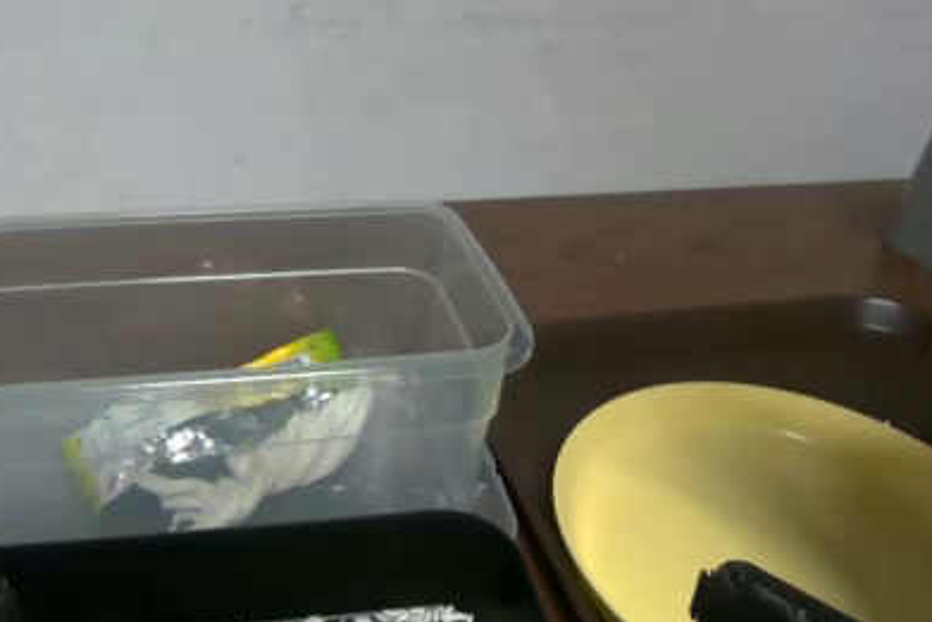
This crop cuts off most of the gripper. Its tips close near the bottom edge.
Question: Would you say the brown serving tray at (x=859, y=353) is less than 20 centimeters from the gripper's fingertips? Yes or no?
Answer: No

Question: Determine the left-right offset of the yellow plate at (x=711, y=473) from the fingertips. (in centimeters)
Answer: 16.1 centimeters right

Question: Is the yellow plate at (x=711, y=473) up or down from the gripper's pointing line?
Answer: Down

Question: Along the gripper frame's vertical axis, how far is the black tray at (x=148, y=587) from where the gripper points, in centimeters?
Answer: 12.1 centimeters down

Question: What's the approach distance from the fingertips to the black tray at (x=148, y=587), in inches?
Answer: 5.1 inches

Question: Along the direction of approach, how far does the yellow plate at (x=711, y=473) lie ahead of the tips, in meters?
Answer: 0.214 meters

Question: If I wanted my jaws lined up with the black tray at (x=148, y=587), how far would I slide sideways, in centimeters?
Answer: 7.0 centimeters left

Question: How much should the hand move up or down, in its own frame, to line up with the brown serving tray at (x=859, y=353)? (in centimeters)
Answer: 12.8 centimeters down

